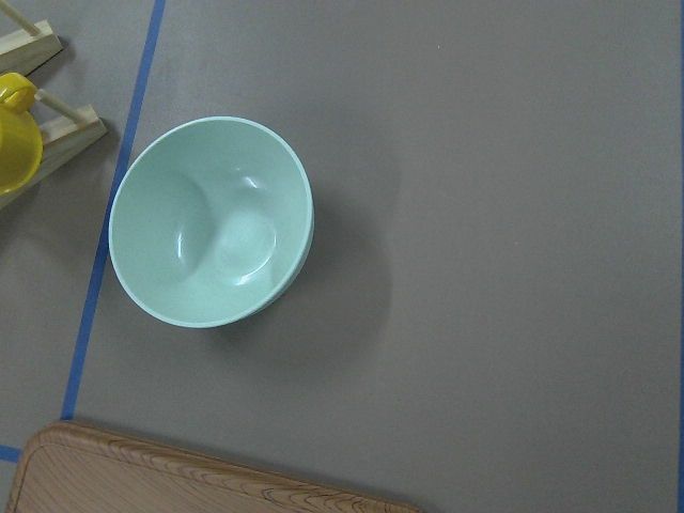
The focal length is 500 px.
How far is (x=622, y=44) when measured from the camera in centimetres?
33.6

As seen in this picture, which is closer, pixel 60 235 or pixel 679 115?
pixel 679 115

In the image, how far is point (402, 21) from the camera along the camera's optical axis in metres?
0.38

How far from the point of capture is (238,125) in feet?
1.04

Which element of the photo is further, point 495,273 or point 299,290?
point 299,290

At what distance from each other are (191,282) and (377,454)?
169 millimetres

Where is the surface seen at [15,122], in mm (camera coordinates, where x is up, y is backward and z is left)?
(99, -356, 236)

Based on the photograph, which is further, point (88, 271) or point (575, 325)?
point (88, 271)

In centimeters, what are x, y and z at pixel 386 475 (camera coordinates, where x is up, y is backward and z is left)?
(-13.4, -30.8, -2.7)

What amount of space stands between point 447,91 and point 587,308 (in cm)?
17.5

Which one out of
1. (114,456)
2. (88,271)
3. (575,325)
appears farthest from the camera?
(88,271)

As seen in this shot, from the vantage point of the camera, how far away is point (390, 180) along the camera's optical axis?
1.146ft

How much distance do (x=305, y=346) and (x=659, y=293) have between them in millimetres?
223

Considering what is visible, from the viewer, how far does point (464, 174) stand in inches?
13.36

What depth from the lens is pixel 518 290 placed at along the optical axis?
0.32m

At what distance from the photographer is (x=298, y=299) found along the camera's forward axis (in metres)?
0.34

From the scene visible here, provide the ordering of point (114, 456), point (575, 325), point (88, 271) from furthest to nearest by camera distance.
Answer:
1. point (88, 271)
2. point (114, 456)
3. point (575, 325)

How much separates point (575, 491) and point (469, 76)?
0.906ft

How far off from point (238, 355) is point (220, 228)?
0.302 feet

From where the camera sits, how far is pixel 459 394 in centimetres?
31.0

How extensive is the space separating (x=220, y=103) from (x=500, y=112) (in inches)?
8.35

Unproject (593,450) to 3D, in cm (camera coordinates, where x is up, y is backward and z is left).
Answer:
(-11.1, -28.8, -14.6)

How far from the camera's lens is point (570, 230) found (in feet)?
1.04
